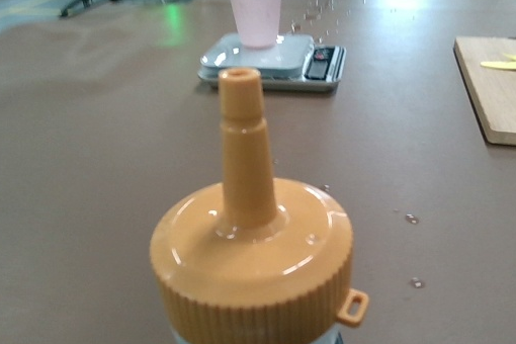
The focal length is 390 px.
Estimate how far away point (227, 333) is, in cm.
8.4
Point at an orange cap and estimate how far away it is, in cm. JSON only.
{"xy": [251, 252], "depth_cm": 8.8}
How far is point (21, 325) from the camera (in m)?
0.264
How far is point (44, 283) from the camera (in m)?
0.291
